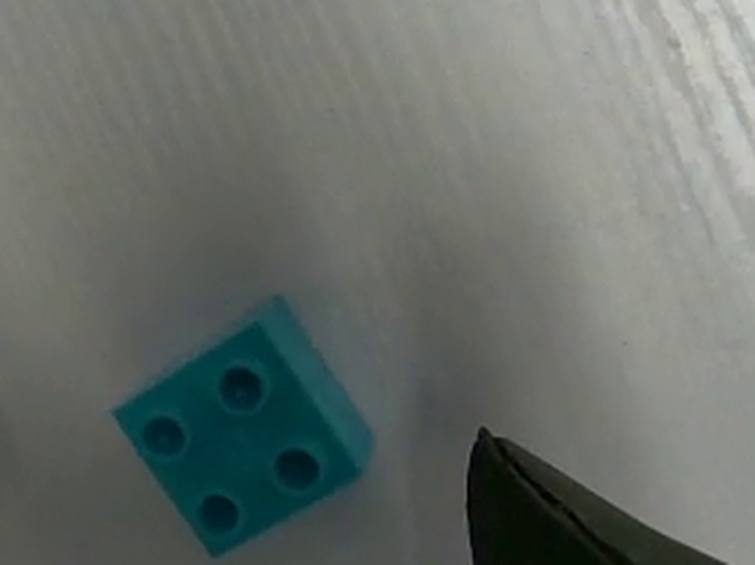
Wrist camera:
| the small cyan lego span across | 3.4 cm |
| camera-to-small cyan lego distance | 17.5 cm |
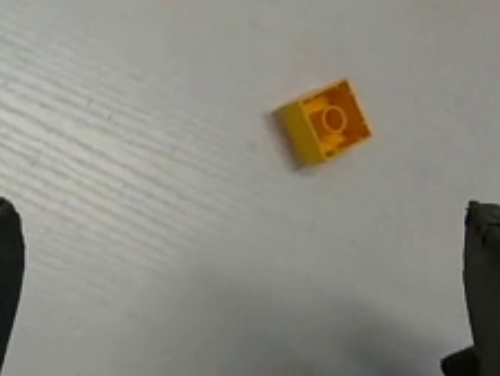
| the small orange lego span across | 4.0 cm |
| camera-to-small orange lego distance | 42.1 cm |
